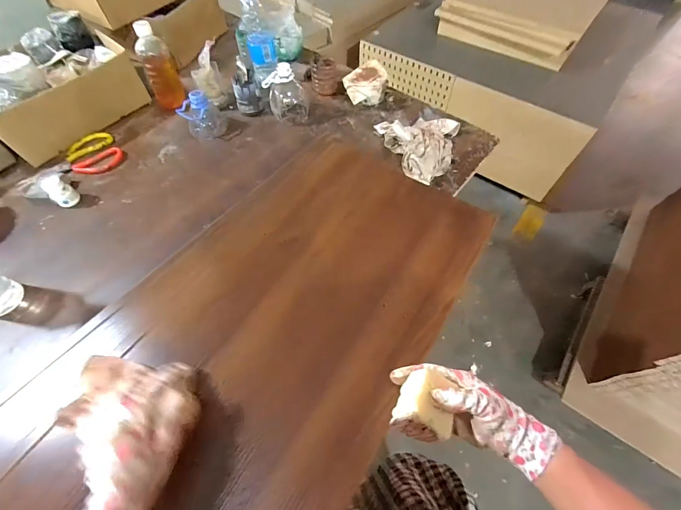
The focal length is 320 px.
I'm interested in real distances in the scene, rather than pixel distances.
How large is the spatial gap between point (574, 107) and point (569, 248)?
656 mm

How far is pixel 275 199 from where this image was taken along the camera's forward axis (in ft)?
1.83

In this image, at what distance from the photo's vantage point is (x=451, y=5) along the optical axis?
4.398ft

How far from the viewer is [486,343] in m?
1.27

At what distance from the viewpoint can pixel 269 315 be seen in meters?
0.46

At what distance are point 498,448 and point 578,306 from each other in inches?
50.68

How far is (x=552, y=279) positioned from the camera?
55.46 inches

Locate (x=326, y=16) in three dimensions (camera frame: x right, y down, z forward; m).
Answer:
(-0.066, -1.111, 1.486)

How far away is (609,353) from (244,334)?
46.78 inches

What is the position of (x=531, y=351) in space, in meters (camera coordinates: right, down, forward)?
(0.749, 0.378, 1.251)

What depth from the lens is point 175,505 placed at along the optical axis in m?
0.35

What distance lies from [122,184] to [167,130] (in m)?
0.17

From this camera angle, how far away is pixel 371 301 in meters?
0.46

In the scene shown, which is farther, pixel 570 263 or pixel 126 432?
pixel 570 263

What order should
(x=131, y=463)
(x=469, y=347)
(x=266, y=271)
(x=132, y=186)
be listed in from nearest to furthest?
(x=131, y=463)
(x=266, y=271)
(x=132, y=186)
(x=469, y=347)

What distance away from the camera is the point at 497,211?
1557 mm

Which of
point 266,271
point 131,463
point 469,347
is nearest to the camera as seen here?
point 131,463

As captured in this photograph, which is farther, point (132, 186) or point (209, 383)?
point (132, 186)

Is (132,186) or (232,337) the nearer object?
(232,337)

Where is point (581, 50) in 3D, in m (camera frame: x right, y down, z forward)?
(1.022, -0.868, 1.353)

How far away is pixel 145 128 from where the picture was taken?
75.2cm

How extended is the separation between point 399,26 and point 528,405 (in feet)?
5.37

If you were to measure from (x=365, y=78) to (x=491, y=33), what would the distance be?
95.8 cm
